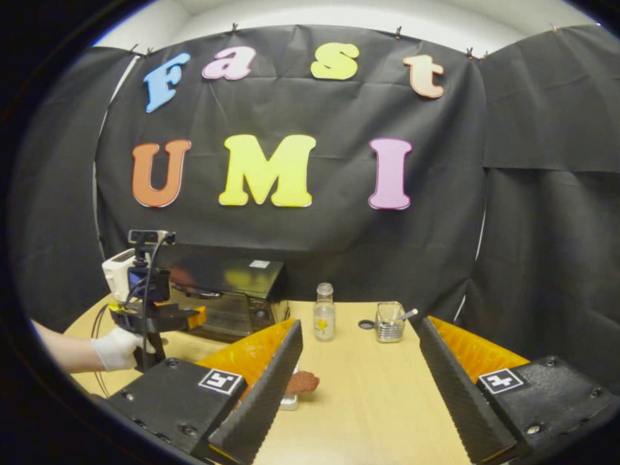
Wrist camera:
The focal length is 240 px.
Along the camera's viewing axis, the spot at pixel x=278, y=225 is 87 centimetres out.
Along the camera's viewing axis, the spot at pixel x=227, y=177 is 85 centimetres out.
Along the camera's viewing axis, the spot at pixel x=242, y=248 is 89 centimetres out.
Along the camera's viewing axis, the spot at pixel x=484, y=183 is 79 centimetres out.
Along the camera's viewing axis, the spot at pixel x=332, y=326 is 58 centimetres out.
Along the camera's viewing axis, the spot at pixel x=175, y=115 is 76 centimetres out.
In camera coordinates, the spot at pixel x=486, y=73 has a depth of 64 centimetres.
